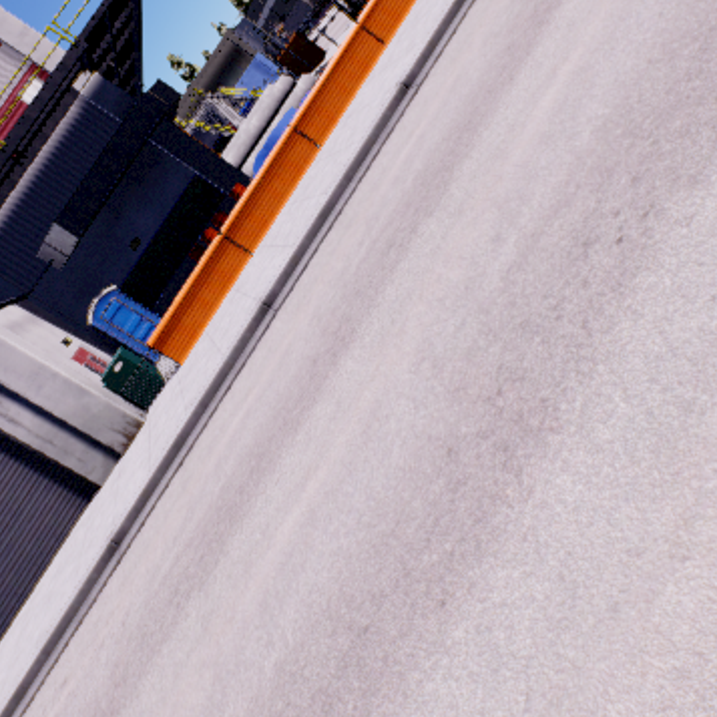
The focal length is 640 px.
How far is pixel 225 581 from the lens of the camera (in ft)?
23.0

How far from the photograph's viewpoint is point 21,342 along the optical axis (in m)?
14.8

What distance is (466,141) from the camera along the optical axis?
7.98 m

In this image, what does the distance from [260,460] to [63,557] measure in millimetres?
9490

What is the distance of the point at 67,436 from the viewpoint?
15344 millimetres

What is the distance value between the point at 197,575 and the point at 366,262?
4412mm

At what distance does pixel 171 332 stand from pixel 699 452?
13.8 meters

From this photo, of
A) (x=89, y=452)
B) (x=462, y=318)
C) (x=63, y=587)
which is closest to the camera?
(x=462, y=318)

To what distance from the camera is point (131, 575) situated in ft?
33.6

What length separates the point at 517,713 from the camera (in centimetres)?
340

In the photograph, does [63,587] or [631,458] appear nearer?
[631,458]

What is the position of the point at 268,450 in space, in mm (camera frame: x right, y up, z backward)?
(-1150, -1069, -8055)

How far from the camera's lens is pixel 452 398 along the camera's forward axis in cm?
521

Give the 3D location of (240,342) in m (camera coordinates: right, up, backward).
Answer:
(-2.22, 0.35, -11.73)

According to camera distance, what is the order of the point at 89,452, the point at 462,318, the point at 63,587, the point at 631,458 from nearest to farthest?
the point at 631,458, the point at 462,318, the point at 63,587, the point at 89,452

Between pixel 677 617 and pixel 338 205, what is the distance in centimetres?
966

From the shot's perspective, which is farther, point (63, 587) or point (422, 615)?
point (63, 587)

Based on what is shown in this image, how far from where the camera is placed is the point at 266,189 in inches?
621

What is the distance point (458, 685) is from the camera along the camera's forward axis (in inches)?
148

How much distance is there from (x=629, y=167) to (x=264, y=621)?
4675mm

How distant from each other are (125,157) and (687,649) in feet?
70.5

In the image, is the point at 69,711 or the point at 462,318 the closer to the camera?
the point at 462,318

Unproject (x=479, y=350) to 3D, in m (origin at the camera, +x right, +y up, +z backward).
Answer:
(0.90, 0.11, -5.25)
